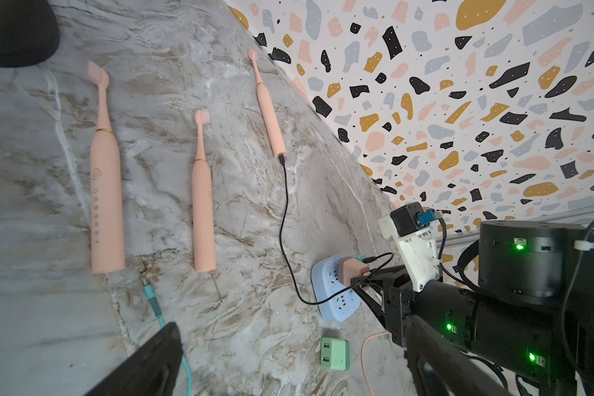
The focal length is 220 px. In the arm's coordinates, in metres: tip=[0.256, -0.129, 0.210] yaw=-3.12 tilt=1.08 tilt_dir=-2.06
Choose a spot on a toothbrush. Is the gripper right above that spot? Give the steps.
Toothbrush: at (107, 234)
Where the gripper would land: (160, 318)
Gap right in the image ≈ -0.063 m
Gap up in the image ≈ 0.067 m
Image right, in the arm's axes = (cos(yaw), sin(yaw)) = (cos(-3.12), sin(-3.12)) = (-1.000, -0.022)
Image up, in the arm's axes = (-sin(yaw), cos(yaw)) = (0.022, -1.000)
Move = gap right × image right + gap up × image up = -0.063 × (-1.000, -0.022) + 0.067 × (0.022, -1.000) = (0.064, -0.066) m
New position = tip + move = (0.256, -0.129) + (0.064, -0.066) = (0.320, -0.195) m
Distance to move = √(0.064² + (-0.066)²) = 0.092 m
Lined up (within 0.02 m)? 0.092 ≥ 0.02, so no
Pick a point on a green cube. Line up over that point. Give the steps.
Green cube: at (334, 347)
Where the gripper would land: (160, 318)
Gap right in the image ≈ 0.254 m
Gap up in the image ≈ -0.045 m
Image right, in the arm's axes = (cos(yaw), sin(yaw)) = (cos(-3.12), sin(-3.12)) = (-1.000, -0.022)
Image up, in the arm's axes = (-sin(yaw), cos(yaw)) = (0.022, -1.000)
Move = gap right × image right + gap up × image up = 0.254 × (-1.000, -0.022) + (-0.045) × (0.022, -1.000) = (-0.255, 0.039) m
New position = tip + move = (0.256, -0.129) + (-0.255, 0.039) = (0.001, -0.090) m
Distance to move = √((-0.255)² + 0.039²) = 0.258 m
Lined up before moving (within 0.02 m)? 0.258 ≥ 0.02, so no
